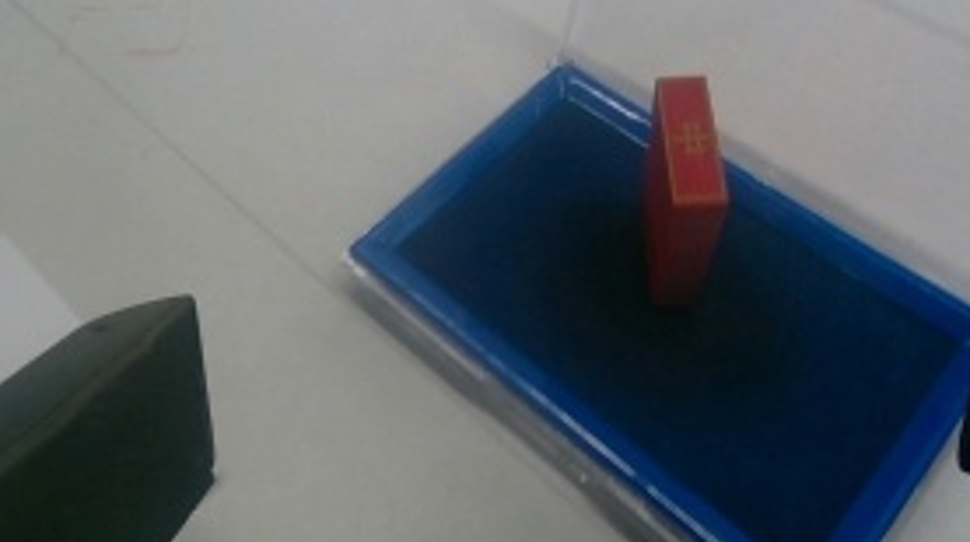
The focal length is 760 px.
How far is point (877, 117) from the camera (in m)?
0.221
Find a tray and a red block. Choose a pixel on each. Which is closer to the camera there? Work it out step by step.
Tray: pixel (509, 215), depth ≈ 19.3 cm
Red block: pixel (684, 187), depth ≈ 14.2 cm
Depths: 14.2 < 19.3
Answer: red block
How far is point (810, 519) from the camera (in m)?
0.152
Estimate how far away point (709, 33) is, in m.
0.242
